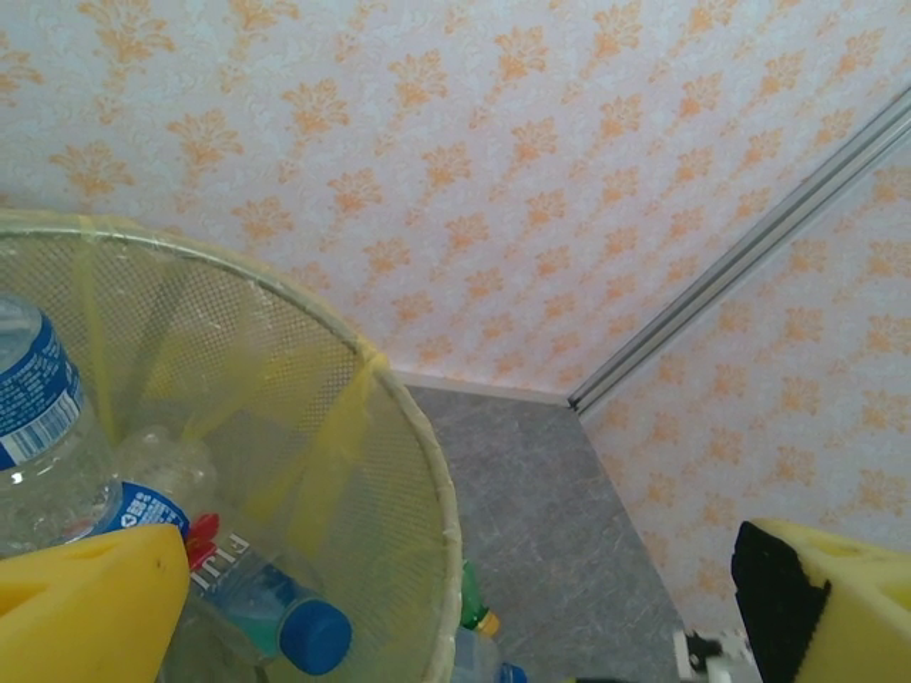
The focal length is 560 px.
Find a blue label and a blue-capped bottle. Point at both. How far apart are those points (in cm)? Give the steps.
Blue label: pixel (36, 413), depth ≈ 21.6 cm
Blue-capped bottle: pixel (278, 615), depth ≈ 28.8 cm
Gap in the image plane ≈ 13.5 cm
Depth gap = 28.8 − 21.6 = 7.2 cm
Total distance = √(gap in the image plane² + depth gap²) = √(13.5² + 7.2²) = 15.3 cm
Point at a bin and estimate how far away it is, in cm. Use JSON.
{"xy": [416, 434], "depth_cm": 28.5}
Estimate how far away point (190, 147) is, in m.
0.469
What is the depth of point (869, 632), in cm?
6.3
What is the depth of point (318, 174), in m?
0.525
